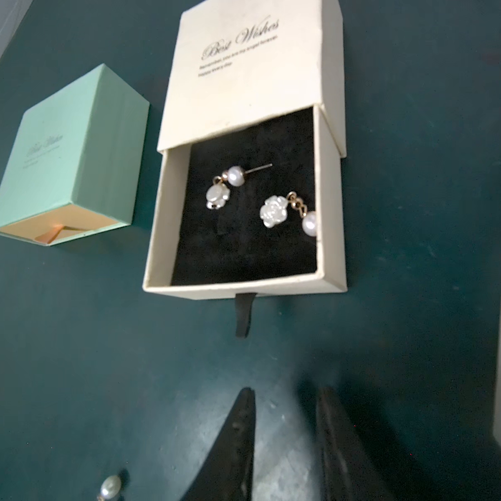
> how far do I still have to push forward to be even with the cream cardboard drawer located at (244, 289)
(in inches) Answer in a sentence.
Along the gripper's pointing direction, the cream cardboard drawer located at (244, 289) lies ahead of the fingertips by 0.9 in.
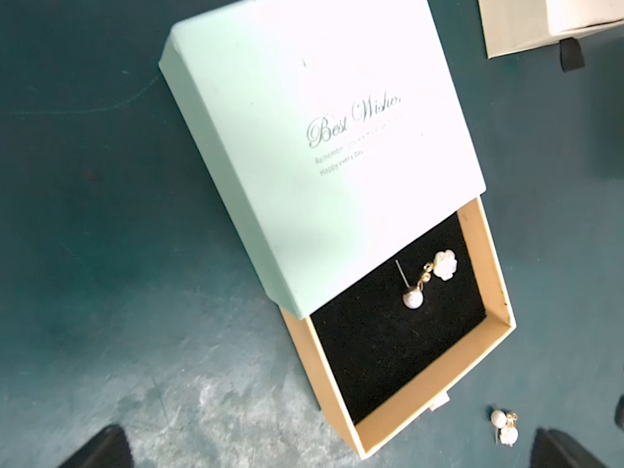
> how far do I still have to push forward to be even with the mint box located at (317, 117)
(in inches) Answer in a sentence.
Along the gripper's pointing direction, the mint box located at (317, 117) lies ahead of the fingertips by 2.6 in.
